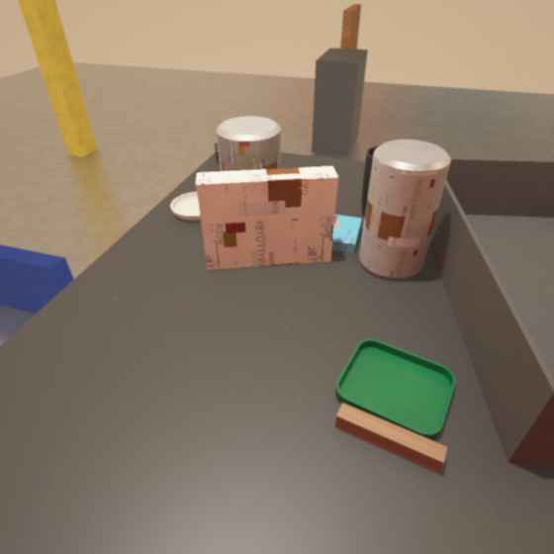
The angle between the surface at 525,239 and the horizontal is 0 deg.
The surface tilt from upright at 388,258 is 0 deg.
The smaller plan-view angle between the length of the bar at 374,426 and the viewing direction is 62 deg.
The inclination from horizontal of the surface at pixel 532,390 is 90 deg.
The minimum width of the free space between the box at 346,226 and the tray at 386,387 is 136 mm.
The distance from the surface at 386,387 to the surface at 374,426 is 46 mm.
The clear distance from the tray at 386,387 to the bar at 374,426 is 5 mm.
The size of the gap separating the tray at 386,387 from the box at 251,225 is 122 mm.
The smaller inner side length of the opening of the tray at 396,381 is 63 mm.
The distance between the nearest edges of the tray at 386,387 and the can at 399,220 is 94 mm.
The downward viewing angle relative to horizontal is 38 deg.
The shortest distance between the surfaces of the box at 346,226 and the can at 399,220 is 7 mm.
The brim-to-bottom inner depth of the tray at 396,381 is 8 mm.
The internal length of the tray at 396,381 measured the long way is 73 mm.
